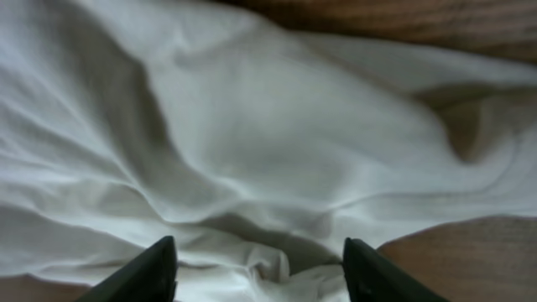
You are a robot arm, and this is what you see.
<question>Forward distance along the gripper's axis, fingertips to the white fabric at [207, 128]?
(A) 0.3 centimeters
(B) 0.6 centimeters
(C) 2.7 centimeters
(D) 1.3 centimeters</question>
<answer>C</answer>
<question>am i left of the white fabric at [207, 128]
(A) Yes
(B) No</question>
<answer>B</answer>
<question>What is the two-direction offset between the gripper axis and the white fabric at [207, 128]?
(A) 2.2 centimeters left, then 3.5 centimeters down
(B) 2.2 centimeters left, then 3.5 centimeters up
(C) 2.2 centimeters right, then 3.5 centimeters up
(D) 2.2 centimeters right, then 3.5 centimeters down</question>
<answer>B</answer>
